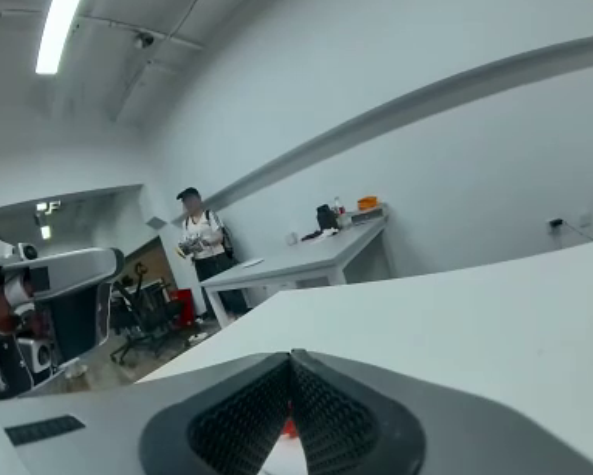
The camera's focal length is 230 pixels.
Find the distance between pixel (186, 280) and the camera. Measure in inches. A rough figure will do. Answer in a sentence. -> From the lens, pixel (186, 280) is about 123 in away.
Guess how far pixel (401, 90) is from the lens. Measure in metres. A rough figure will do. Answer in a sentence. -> In this image, the depth of pixel (401, 90) is roughly 1.32 m.
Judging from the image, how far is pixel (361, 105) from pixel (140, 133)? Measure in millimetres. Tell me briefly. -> Straight-line distance, pixel (361, 105) to pixel (140, 133): 3180 mm.
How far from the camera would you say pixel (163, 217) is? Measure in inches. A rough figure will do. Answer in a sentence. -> Pixel (163, 217) has a depth from the camera of 117 in.
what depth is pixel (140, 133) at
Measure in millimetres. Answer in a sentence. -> From the lens, pixel (140, 133) is about 2908 mm away.
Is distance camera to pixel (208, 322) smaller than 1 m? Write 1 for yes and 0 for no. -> 0
